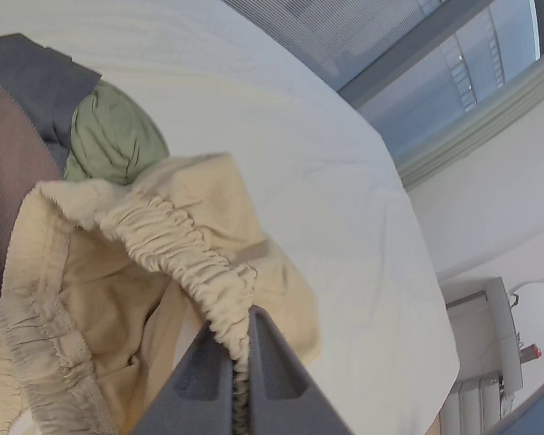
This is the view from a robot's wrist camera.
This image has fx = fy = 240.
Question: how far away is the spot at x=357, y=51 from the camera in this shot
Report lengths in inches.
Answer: Approximately 45.0 in.

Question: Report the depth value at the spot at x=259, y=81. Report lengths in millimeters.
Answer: About 532 mm.

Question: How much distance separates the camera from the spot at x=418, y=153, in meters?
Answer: Looks like 1.614 m.

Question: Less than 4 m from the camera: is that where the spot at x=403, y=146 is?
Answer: yes

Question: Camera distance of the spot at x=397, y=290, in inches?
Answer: About 24.2 in from the camera.

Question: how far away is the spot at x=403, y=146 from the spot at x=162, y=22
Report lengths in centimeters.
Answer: Just about 184.2 cm.

